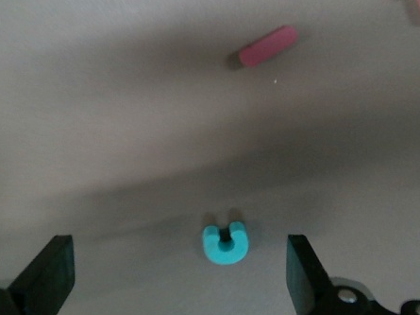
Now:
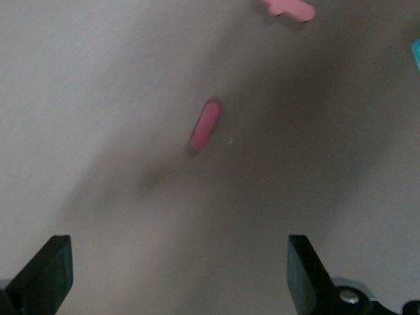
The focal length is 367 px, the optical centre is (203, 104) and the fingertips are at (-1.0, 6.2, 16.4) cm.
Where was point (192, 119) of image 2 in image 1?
[259, 31]
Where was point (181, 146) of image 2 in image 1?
[228, 51]
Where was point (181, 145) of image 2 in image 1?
[229, 50]
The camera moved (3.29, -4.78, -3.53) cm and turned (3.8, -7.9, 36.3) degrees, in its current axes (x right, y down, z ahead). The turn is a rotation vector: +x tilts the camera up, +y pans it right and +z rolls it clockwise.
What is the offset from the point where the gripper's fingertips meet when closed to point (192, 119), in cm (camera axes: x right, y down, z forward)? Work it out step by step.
In image 1: (259, 31)
Lens distortion: small
Without the rotation = (259, 31) rotated by (-3.8, 7.9, -36.3) degrees = (260, 19)
Parallax in y = 19 - 119 = -100 px
Pixels from centre = 19 - 104 = -85 px
Depth = (focal length · move down - pixels from centre · move ahead) / parallax = (367 · (-4.78) - (-85) · (-3.53)) / (-100) = (-1754.26 - 300.05) / (-100) = -2054.31 / (-100) = 20.5 cm
Right of the camera = (x - centre x) · depth / focal length = (192 - 203) · 20.5 / 367 = -0.6 cm
Down from the camera = (y - centre y) · depth / focal length = (119 - 104) · 20.5 / 367 = 0.8 cm
From the fingertips = (right, down, depth) - fingertips = (-0.6, 0.8, 20.5) - (-1.0, 6.2, 16.4) = (0.4, -5.4, 4.1) cm
Between the fingers? no
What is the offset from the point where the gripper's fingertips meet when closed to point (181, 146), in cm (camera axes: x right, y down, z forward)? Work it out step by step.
In image 1: (228, 51)
Lens distortion: small
Without the rotation = (228, 51) rotated by (-3.8, 7.9, -36.3) degrees = (247, 54)
Parallax in y = 54 - 146 = -92 px
Pixels from centre = 54 - 104 = -50 px
Depth = (focal length · move down - pixels from centre · move ahead) / parallax = (367 · (-4.78) - (-50) · (-3.53)) / (-92) = (-1754.26 - 176.5) / (-92) = -1930.76 / (-92) = 21.0 cm
Right of the camera = (x - centre x) · depth / focal length = (181 - 203) · 21.0 / 367 = -1.3 cm
Down from the camera = (y - centre y) · depth / focal length = (146 - 104) · 21.0 / 367 = 2.4 cm
From the fingertips = (right, down, depth) - fingertips = (-1.3, 2.4, 21.0) - (-1.0, 6.2, 16.4) = (-0.3, -3.8, 4.6) cm
Between the fingers? no
